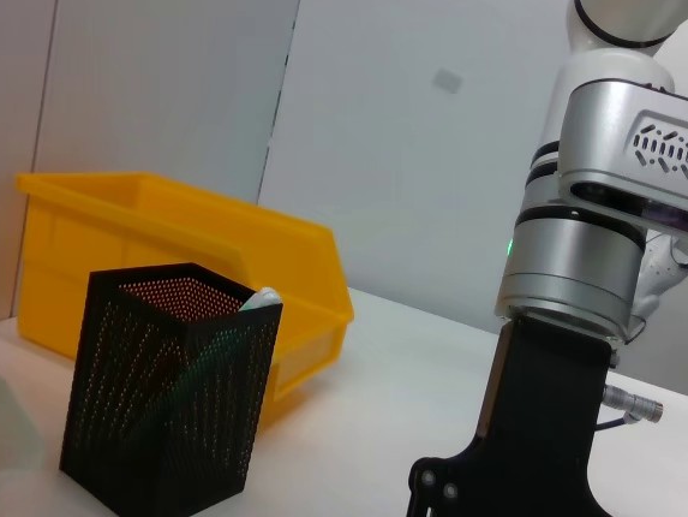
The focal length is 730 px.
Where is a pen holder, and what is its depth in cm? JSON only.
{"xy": [173, 363], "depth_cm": 33.2}
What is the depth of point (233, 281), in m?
0.40
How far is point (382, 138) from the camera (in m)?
0.88
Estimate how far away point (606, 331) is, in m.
0.30
